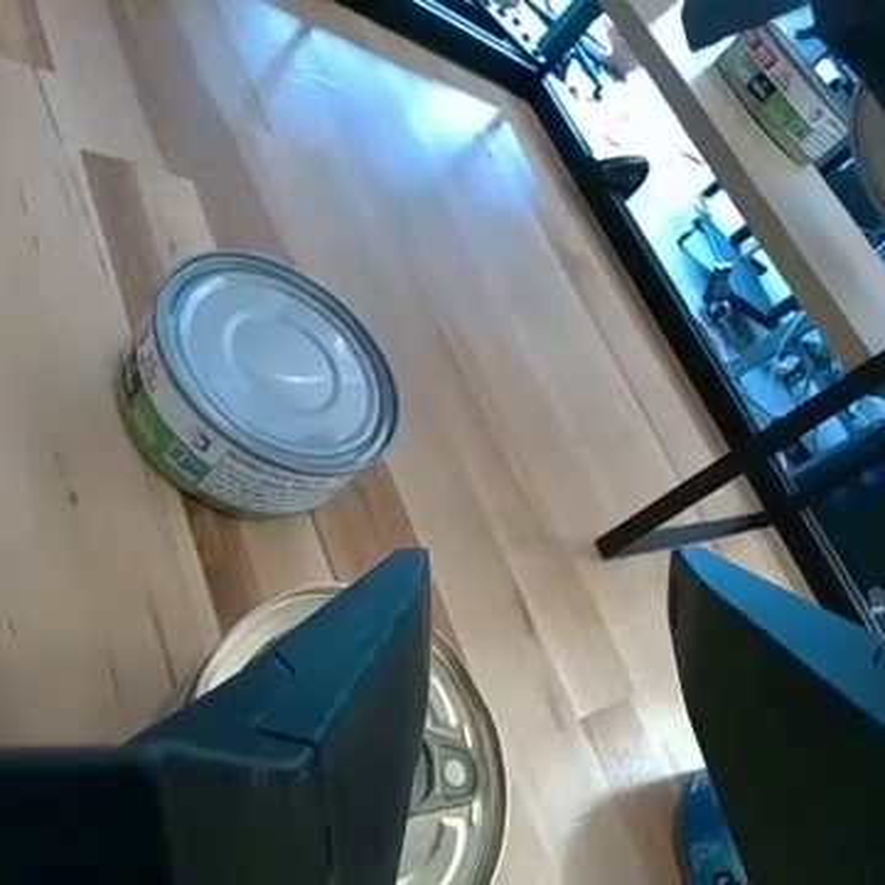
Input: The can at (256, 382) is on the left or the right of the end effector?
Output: left
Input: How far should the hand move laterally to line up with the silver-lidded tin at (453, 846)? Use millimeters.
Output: left: 19 mm
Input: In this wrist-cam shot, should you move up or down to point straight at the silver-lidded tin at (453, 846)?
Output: down
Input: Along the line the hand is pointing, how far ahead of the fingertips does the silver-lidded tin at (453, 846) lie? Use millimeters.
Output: approximately 47 mm
